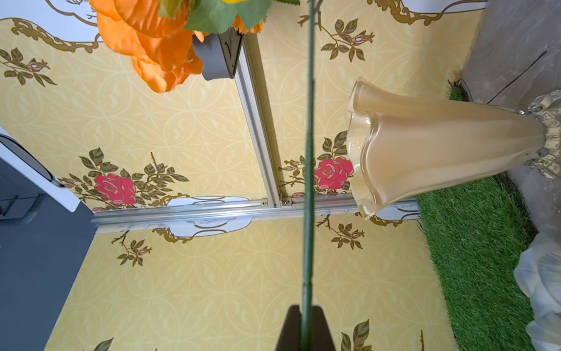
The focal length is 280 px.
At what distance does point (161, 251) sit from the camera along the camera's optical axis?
33.06 inches

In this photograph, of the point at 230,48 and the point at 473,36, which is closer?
the point at 230,48

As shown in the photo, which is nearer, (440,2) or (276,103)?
(440,2)

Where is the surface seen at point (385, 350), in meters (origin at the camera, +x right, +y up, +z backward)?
(0.227, -0.348, -0.606)

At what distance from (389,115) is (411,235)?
575 mm

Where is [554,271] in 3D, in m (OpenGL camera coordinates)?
(0.259, -0.084, -0.250)

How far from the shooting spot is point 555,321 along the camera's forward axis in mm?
245

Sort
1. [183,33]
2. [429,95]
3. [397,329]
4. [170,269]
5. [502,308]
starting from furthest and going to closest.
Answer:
[170,269]
[397,329]
[429,95]
[502,308]
[183,33]

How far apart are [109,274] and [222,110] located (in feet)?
1.865

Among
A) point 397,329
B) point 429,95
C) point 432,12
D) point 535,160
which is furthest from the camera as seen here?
point 397,329

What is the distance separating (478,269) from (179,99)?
0.621m

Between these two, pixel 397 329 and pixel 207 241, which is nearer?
pixel 397 329

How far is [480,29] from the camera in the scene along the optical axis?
16.03 inches

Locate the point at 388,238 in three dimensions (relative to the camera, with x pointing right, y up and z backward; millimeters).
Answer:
(292, -154, -741)

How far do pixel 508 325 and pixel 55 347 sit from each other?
0.962 meters

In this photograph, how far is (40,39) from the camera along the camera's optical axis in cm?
50.2

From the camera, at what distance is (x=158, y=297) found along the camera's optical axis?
768mm

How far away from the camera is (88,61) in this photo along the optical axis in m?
0.528

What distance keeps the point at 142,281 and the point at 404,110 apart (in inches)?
31.36

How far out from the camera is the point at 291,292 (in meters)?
0.712

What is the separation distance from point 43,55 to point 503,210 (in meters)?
0.788

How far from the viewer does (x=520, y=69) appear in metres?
0.334

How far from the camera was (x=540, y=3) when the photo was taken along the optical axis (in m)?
0.297
